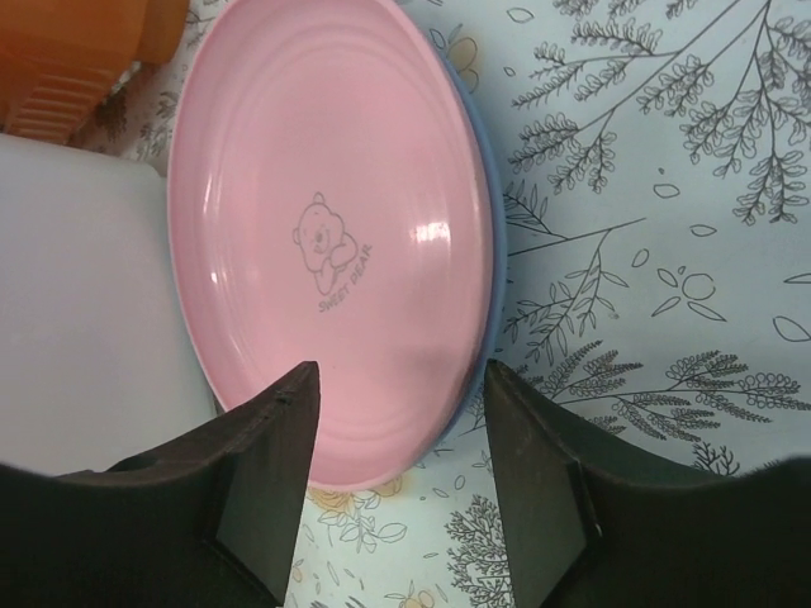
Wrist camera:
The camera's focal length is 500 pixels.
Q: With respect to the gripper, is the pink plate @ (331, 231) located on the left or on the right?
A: Left.
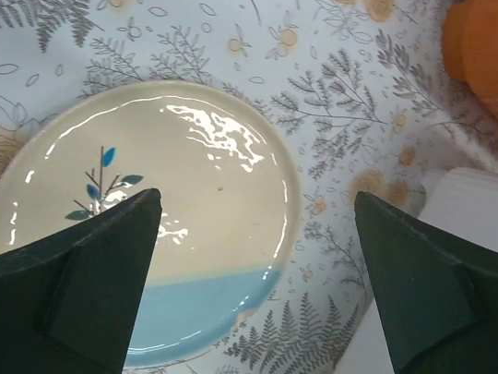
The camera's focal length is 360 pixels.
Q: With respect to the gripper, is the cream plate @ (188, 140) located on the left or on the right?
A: Left.
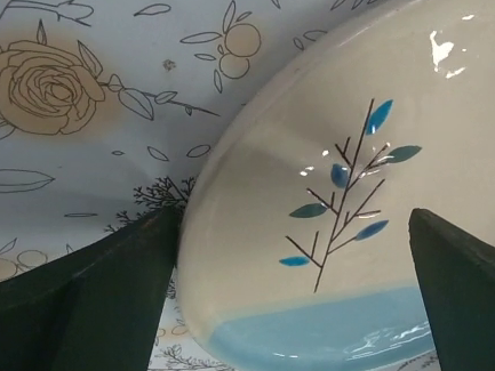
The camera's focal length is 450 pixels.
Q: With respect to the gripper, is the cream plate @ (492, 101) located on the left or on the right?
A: Right.
